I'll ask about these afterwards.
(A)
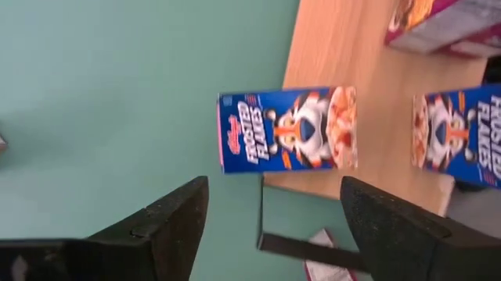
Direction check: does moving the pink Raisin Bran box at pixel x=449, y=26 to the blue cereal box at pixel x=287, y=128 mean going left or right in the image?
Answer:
left
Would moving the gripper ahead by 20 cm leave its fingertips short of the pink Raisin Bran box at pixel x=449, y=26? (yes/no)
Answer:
No
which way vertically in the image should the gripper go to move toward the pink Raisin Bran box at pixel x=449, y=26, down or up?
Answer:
up
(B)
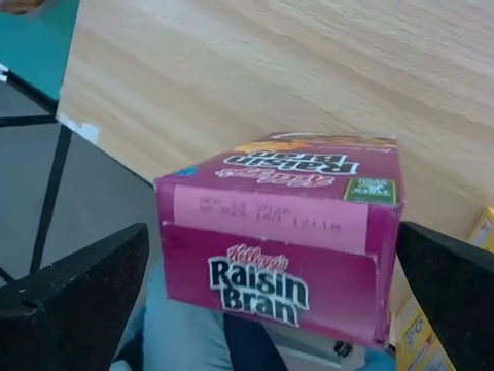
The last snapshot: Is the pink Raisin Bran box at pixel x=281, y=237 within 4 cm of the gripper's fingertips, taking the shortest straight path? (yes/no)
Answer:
Yes
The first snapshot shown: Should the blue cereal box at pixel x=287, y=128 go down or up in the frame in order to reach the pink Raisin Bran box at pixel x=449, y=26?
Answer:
up
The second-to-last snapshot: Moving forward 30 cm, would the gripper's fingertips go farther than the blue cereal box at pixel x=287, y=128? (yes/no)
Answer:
Yes
